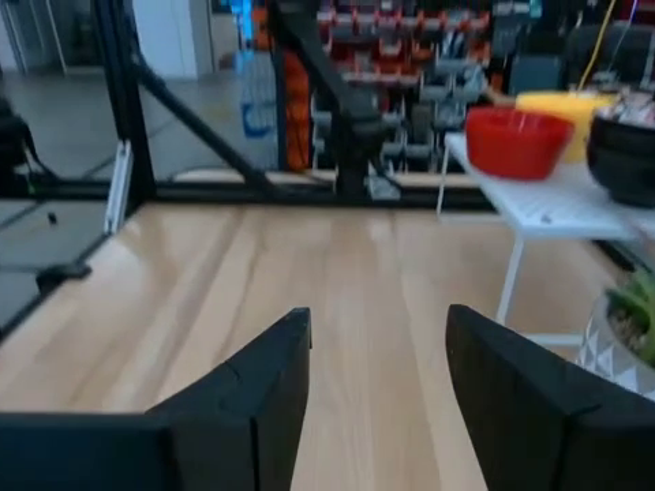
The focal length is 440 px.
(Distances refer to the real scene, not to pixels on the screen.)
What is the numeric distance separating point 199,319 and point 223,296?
0.048 m

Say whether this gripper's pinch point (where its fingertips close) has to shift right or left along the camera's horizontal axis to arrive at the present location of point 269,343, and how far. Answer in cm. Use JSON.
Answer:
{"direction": "left", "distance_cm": 2.3}

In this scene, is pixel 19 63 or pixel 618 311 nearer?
pixel 618 311

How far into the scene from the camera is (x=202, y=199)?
0.766 m

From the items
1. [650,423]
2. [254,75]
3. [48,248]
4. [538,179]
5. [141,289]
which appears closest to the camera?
[650,423]

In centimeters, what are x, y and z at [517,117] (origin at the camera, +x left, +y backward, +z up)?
(-22.9, -53.1, 15.4)

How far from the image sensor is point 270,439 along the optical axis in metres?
0.067

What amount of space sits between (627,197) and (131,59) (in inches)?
26.35

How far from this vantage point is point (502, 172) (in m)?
0.494

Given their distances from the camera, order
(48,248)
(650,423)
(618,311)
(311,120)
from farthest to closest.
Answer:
1. (311,120)
2. (48,248)
3. (618,311)
4. (650,423)

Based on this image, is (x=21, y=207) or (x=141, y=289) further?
(x=21, y=207)

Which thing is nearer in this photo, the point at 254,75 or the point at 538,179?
the point at 538,179

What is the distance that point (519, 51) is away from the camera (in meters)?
2.098

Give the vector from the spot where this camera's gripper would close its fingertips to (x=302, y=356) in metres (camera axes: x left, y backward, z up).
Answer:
(0.017, 0.020, -0.003)

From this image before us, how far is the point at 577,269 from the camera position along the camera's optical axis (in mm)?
586

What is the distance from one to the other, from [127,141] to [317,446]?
58.0 centimetres

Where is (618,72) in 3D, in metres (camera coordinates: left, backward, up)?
(-1.845, -2.769, 1.093)

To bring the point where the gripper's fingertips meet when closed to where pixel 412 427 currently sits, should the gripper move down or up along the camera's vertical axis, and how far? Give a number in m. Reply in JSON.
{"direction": "down", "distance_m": 0.130}

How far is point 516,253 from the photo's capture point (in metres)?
0.409

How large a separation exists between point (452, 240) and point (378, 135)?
0.682 feet

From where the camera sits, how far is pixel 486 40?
196.6 centimetres

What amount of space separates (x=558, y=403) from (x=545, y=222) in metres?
0.377

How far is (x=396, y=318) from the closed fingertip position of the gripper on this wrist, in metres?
0.391

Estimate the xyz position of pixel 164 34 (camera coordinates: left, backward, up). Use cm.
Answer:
(170.4, -463.4, 220.3)

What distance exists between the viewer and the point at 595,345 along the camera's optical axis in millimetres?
283

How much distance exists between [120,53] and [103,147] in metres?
2.890

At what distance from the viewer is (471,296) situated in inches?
20.80
